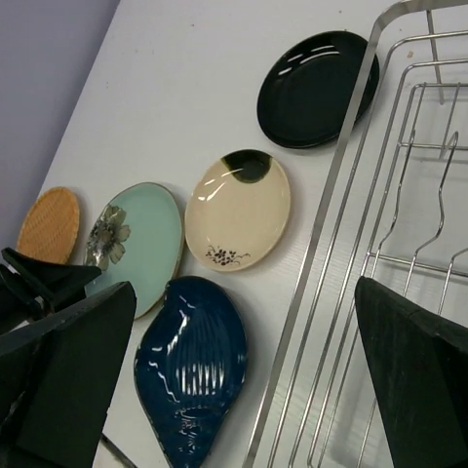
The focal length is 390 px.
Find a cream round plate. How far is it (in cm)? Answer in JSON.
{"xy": [238, 212], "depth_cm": 46.9}
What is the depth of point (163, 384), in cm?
42.9
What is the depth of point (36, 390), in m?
0.08
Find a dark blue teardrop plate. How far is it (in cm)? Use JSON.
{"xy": [192, 353], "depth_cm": 42.3}
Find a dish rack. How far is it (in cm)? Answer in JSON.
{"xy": [444, 209], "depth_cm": 34.5}
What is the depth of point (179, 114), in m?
0.58
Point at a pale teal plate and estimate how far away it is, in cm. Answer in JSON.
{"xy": [134, 244], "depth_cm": 54.9}
